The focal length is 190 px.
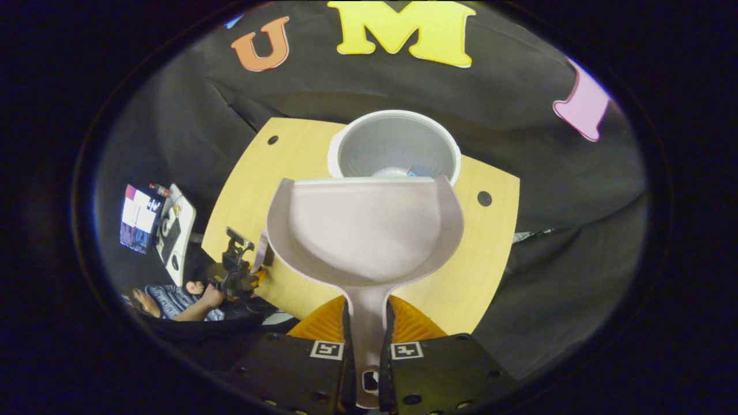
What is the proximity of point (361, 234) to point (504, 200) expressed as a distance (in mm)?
438

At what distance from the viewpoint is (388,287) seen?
0.127m

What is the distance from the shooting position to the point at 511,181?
1.309 ft

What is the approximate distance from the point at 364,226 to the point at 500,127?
0.420 m

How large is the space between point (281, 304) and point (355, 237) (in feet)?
1.400

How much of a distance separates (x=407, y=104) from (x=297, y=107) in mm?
391

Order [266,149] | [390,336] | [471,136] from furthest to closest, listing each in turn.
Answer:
[266,149], [471,136], [390,336]

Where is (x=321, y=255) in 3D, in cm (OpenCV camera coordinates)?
(-4.0, 3.1, 17.0)

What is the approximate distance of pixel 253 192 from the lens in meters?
0.502

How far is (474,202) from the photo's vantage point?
41.2 centimetres

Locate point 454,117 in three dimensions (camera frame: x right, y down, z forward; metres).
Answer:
(0.211, -0.291, 0.346)

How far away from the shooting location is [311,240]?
6.90 inches

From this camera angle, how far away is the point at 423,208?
19.0cm

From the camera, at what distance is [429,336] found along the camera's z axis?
8.2cm

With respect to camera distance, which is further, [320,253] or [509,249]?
[509,249]

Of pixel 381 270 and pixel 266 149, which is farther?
pixel 266 149

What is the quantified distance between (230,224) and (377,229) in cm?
54.1

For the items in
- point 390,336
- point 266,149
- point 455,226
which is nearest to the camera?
point 390,336

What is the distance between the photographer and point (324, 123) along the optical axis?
50.4cm

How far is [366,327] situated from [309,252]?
9.5 centimetres

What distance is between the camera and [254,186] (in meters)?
0.504

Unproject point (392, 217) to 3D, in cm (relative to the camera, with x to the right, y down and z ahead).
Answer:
(2.7, -0.9, 18.6)

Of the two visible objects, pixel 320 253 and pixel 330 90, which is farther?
pixel 330 90
